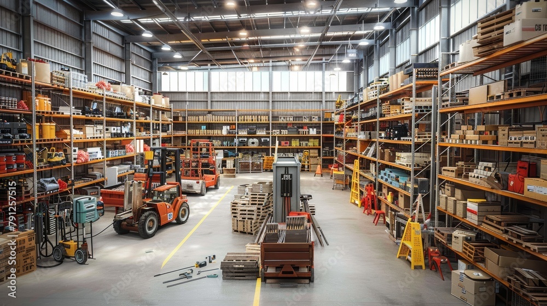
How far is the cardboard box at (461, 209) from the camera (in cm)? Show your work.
Edge pixels: (461, 200), (461, 217)
Real span ~ 35.6 cm
Span in pixels = 217 - 200 = 17 px
Focal length ~ 340 px
Distance = focal length * real span / span in pixels = 340 * 35.6 / 17 = 712.0 cm
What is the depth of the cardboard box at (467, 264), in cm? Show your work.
Edge pixels: (457, 267), (475, 267)
Real span ~ 35.1 cm
Span in pixels = 475 - 457 = 18 px
Distance = focal length * real span / span in pixels = 340 * 35.1 / 18 = 663.0 cm
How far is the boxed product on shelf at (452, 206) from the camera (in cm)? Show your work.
Edge pixels: (452, 197), (451, 213)
Real span ~ 35.8 cm
Span in pixels = sqrt((452 - 451)**2 + (213 - 197)**2) = 16 px
Distance = focal length * real span / span in pixels = 340 * 35.8 / 16 = 760.7 cm
